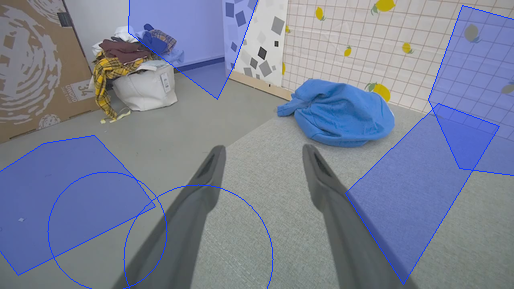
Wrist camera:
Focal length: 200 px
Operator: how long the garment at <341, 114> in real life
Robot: Approx. 0.180 m
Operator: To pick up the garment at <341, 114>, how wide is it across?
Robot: Approx. 0.104 m
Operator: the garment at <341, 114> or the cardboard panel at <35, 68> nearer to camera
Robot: The garment
